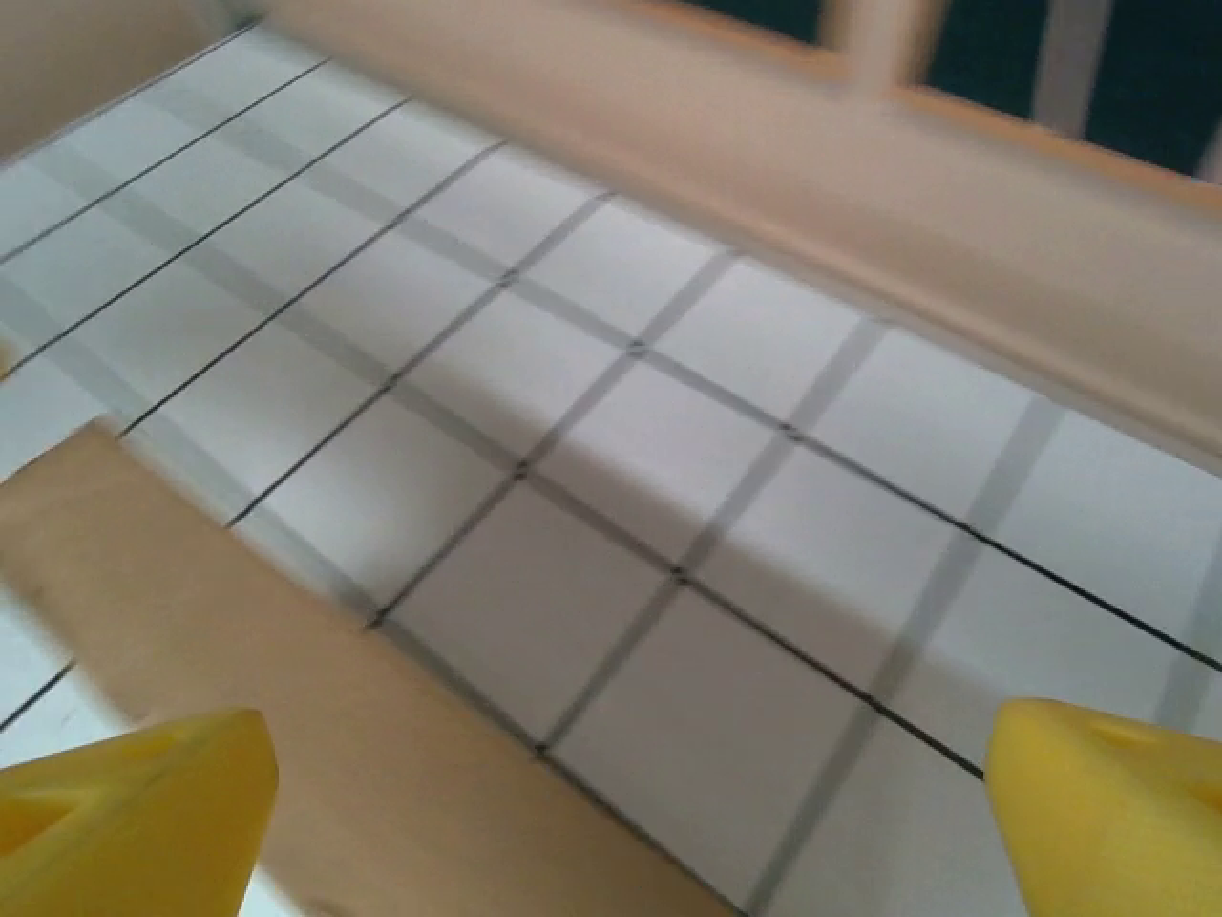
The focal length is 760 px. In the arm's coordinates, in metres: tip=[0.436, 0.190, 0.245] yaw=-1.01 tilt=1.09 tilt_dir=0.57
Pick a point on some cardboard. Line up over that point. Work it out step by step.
Cardboard: at (413, 810)
Spot straight below the gripper: below the image
Gap right in the image ~ -0.046 m
Gap up in the image ~ 0.006 m
Image right, in the arm's axes = (cos(yaw), sin(yaw)) = (cos(-1.01), sin(-1.01)) = (0.532, -0.847)
Image up, in the arm's axes = (-sin(yaw), cos(yaw)) = (0.847, 0.532)
Move = gap right * image right + gap up * image up = -0.046 * (0.532, -0.847) + 0.006 * (0.847, 0.532) = (-0.019, 0.042) m
Target = tip + move = (0.436, 0.190) + (-0.019, 0.042) = (0.417, 0.232) m
Distance to move = sqrt((-0.019)**2 + 0.042**2) = 0.046 m
Already lined up (within 0.02 m)? 0.046 >= 0.02, so no
